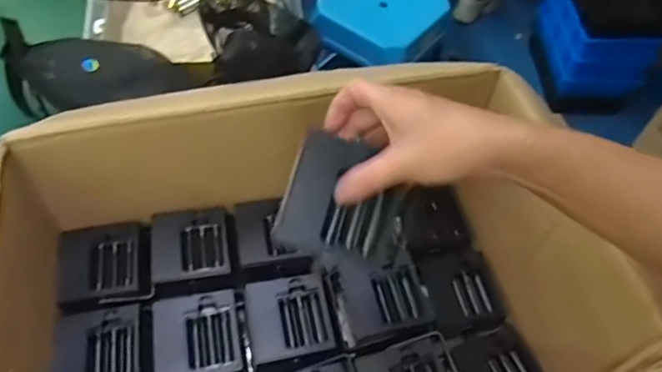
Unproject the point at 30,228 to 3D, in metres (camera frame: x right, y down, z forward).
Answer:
(-0.279, 0.040, 0.508)

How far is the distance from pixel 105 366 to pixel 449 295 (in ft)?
1.22

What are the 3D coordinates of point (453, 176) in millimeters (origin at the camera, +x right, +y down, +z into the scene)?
(79, -6, 353)

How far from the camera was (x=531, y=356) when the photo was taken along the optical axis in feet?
1.94

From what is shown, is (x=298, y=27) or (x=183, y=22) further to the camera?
(x=183, y=22)

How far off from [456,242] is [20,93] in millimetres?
623

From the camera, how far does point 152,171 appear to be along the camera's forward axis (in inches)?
23.01

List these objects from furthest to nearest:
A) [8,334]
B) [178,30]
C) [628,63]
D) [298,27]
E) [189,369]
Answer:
[628,63], [178,30], [298,27], [189,369], [8,334]

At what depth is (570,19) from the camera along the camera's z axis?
175.4 centimetres

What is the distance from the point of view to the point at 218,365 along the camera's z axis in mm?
527

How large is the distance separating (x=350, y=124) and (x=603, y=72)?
64.18 inches

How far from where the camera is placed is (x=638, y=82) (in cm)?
187.1

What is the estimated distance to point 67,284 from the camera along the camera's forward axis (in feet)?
1.89

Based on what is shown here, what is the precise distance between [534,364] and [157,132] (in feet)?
1.51

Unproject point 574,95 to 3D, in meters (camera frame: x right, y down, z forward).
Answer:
(0.821, -0.306, 1.851)

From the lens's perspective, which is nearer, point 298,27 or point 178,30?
point 298,27

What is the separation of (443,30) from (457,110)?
46.33 inches

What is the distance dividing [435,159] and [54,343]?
1.352ft

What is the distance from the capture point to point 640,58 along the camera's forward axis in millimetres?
1783

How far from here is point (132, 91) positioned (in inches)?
30.69

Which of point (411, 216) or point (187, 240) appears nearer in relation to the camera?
point (187, 240)

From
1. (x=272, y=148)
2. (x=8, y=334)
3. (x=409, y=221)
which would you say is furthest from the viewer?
(x=409, y=221)

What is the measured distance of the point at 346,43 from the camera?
4.619ft
